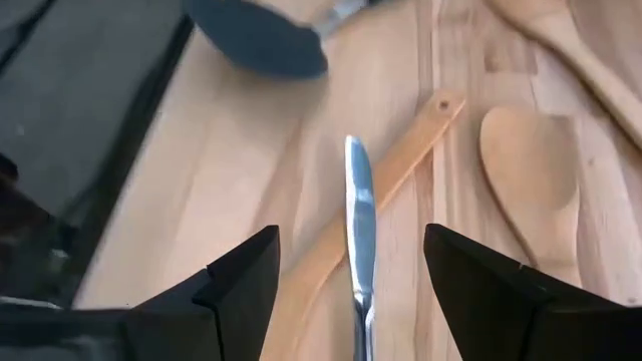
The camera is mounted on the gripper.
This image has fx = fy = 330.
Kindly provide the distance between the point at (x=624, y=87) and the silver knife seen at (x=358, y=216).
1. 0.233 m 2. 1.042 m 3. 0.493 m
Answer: 1
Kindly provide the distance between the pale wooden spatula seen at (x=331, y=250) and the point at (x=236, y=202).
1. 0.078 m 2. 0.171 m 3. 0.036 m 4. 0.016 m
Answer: 1
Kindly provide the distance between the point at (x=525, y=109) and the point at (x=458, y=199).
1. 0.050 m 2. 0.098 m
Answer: 2
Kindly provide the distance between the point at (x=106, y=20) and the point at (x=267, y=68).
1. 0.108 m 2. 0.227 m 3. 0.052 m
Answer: 2
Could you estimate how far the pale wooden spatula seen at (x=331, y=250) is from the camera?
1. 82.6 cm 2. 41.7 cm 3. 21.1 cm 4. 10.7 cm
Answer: 3
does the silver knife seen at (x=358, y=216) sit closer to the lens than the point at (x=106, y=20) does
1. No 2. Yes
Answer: 2
